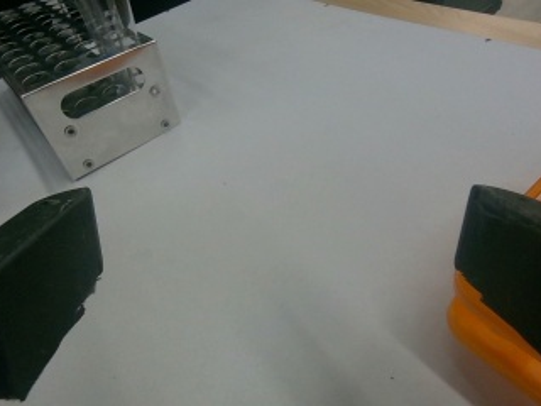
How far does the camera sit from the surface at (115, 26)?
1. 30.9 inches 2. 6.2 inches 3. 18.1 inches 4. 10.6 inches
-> 4.
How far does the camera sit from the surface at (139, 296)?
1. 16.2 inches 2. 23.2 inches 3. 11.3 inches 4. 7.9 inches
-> 4.
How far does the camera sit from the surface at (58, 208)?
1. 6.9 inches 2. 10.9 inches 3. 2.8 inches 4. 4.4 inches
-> 3.
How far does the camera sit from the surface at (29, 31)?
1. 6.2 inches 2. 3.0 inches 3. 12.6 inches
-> 3.
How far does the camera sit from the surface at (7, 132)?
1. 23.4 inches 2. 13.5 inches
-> 2.
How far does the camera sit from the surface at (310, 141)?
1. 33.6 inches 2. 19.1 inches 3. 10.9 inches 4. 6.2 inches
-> 3.
